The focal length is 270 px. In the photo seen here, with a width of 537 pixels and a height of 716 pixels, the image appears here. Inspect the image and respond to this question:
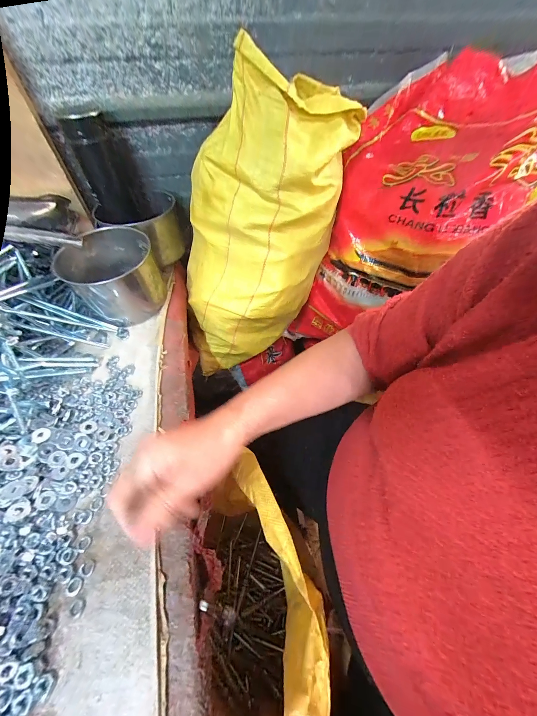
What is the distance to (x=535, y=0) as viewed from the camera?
48.7cm

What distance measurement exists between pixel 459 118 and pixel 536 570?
624mm

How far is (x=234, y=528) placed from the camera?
1.933ft

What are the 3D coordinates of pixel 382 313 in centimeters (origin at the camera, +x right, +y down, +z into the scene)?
(12.7, -4.9, 30.6)

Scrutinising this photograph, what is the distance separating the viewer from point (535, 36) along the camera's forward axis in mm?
547

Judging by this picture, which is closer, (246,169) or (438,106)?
(246,169)

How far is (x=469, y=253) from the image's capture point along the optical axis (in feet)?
0.701

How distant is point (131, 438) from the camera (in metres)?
0.338

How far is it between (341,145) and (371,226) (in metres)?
0.120

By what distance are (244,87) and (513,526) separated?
465 mm

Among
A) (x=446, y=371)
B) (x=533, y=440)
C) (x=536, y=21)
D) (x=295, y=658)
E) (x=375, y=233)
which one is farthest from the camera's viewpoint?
(x=536, y=21)

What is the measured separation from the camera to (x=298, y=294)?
508mm

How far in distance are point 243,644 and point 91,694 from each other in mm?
360

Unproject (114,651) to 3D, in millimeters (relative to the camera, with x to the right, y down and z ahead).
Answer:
(-130, 246, 231)

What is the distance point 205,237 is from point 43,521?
1.370 ft

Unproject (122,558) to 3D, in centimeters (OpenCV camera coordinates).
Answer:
(-14.2, 19.6, 26.8)

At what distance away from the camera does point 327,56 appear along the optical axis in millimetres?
408

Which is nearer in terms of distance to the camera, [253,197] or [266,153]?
[266,153]

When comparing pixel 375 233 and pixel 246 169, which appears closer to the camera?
pixel 246 169

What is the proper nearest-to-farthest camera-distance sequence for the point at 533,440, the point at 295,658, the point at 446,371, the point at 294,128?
the point at 533,440 → the point at 446,371 → the point at 295,658 → the point at 294,128

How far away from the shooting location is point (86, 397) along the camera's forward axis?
0.364 m

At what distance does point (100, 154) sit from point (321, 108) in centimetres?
31.1

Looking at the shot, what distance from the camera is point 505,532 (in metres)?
0.150
